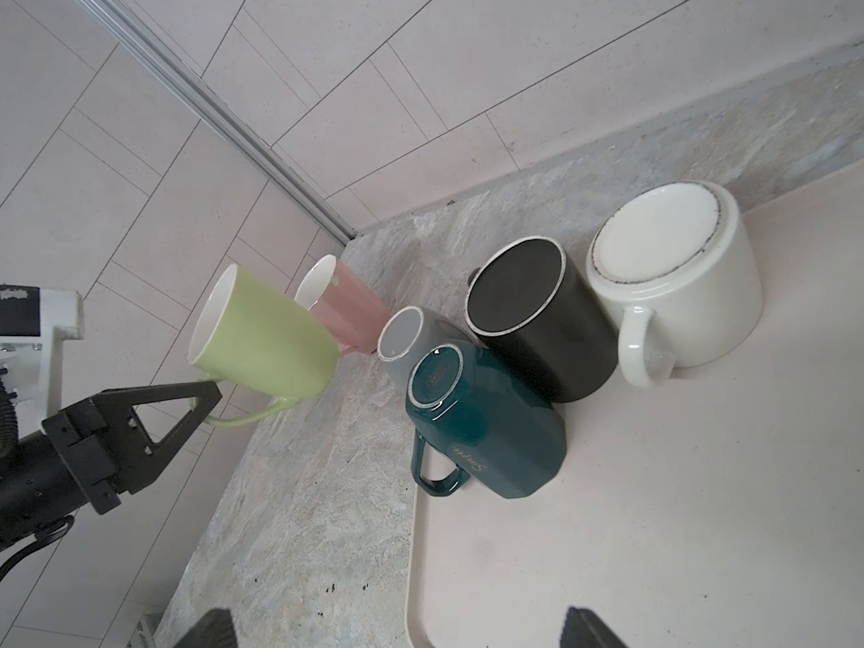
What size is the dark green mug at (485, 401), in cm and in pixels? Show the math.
Actual size ~ 9.6 cm
Edges: (484, 484), (487, 350)
Size in pixels = sqrt((487 - 484)**2 + (484 - 350)**2) = 134 px
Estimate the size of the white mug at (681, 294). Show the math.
Actual size ~ 10.9 cm
Edges: (644, 193), (707, 362)
Size in pixels = sqrt((707 - 644)**2 + (362 - 193)**2) = 180 px
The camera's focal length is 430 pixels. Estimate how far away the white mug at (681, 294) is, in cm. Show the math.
Distance from the camera = focal length * actual size / size in pixels = 430 * 10.9 / 180 = 26.0 cm
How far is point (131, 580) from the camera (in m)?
0.699
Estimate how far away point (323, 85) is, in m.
0.589
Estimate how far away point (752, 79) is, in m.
0.377
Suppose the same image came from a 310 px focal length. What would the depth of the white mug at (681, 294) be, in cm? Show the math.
Distance from the camera = focal length * actual size / size in pixels = 310 * 10.9 / 180 = 18.8 cm
